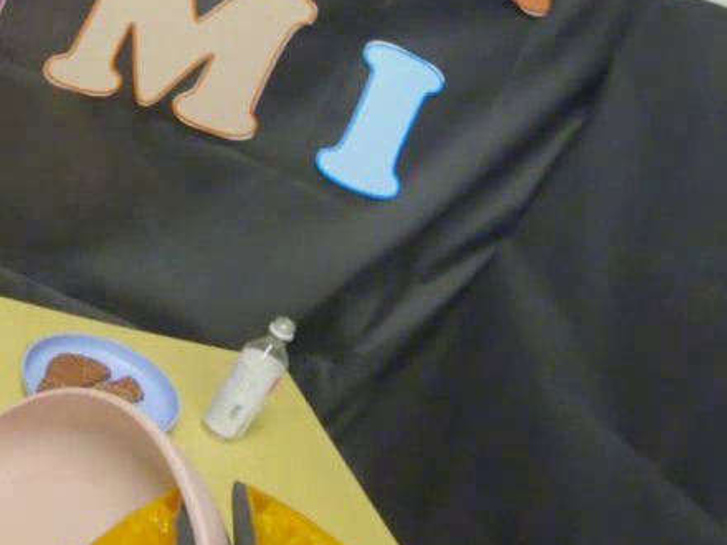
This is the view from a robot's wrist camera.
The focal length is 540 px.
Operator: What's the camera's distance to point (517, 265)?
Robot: About 1175 mm.
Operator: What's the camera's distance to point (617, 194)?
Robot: About 1066 mm.
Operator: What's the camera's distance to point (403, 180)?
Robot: About 1037 mm.
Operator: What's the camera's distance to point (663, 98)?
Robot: About 1037 mm.
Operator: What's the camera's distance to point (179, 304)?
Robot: About 906 mm.
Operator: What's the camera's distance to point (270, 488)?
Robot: About 615 mm.
